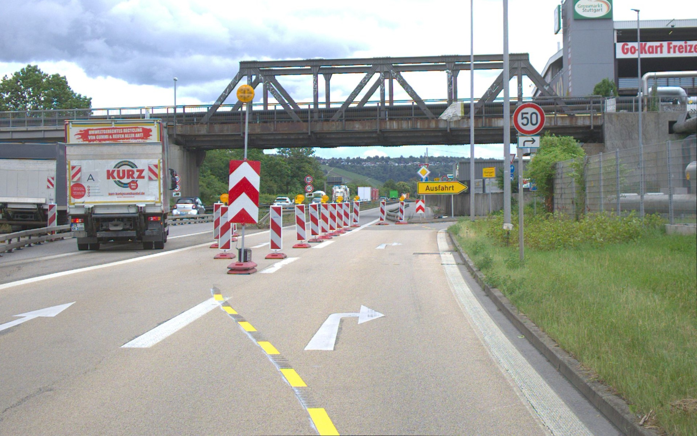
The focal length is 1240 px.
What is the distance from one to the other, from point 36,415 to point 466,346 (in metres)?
5.32

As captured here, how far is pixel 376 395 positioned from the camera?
379 inches

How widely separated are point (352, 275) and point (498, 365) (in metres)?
12.8

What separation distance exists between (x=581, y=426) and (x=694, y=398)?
0.81m

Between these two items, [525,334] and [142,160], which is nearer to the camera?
[525,334]

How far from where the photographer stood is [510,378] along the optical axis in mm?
10498

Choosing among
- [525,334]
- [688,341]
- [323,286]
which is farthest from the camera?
[323,286]

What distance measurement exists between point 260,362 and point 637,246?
18369mm

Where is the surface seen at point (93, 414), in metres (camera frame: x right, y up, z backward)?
(-1.75, -1.38, -8.62)

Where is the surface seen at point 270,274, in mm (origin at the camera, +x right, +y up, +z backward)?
(-1457, -1161, -23910)

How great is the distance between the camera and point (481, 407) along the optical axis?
9081mm

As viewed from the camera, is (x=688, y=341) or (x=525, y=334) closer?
(x=688, y=341)

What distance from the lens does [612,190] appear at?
41277mm

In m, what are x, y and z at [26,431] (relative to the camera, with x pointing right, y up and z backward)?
(-2.07, -1.40, -8.06)

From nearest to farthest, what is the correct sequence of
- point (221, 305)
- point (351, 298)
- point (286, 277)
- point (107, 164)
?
1. point (221, 305)
2. point (351, 298)
3. point (286, 277)
4. point (107, 164)

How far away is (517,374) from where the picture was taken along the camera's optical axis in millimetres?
10750

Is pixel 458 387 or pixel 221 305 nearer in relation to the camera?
pixel 458 387

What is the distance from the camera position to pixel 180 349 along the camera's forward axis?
483 inches

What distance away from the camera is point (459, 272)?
985 inches

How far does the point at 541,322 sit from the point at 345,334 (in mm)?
2193

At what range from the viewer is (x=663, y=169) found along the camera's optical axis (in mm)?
35298

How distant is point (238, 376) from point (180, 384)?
2.12ft

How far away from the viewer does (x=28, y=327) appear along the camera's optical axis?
14155 millimetres
